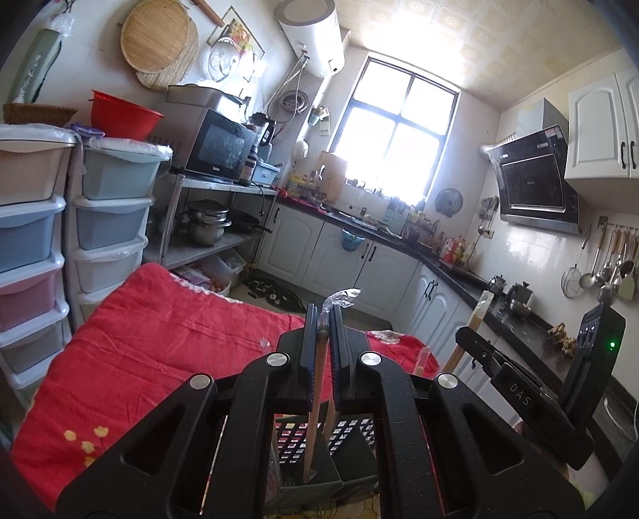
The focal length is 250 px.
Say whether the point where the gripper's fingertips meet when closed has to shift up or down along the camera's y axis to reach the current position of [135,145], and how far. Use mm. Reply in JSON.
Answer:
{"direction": "up", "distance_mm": 349}

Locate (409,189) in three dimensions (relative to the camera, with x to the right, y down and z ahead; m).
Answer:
(0.952, -0.682, 2.393)

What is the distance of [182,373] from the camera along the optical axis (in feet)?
1.000

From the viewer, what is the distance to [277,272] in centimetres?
208.3

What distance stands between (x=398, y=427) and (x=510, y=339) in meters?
0.872

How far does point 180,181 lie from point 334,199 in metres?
1.772

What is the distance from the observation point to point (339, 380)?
0.243 ft

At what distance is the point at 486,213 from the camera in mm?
1944

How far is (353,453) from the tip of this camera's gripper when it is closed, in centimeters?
21.2

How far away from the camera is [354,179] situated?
95.33 inches

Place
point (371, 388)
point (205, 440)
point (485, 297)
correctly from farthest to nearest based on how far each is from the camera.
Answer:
point (485, 297), point (371, 388), point (205, 440)

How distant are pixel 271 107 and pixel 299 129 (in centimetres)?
34.3

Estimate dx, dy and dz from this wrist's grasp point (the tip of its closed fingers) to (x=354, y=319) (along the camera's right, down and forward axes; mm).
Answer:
(304, 521, 1907)

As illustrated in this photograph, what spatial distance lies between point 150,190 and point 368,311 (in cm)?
182.4

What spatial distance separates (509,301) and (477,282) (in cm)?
30.3

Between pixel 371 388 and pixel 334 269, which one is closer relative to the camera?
pixel 371 388

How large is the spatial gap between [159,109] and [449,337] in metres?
1.708

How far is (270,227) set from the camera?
200.0cm

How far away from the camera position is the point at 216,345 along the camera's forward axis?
40.4 centimetres

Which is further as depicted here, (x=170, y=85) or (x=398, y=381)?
(x=170, y=85)

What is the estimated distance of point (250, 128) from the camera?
1154 mm

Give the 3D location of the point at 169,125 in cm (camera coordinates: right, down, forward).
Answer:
(-60.6, -52.6, 76.4)

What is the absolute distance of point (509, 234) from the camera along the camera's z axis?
1.508 meters

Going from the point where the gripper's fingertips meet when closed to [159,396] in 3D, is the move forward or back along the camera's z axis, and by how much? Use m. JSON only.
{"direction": "forward", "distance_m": 0.113}

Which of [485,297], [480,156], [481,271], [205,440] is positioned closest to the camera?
[205,440]

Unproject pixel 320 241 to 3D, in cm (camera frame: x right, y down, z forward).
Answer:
(1.1, -10.7, 195.8)

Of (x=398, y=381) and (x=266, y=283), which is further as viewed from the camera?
(x=266, y=283)
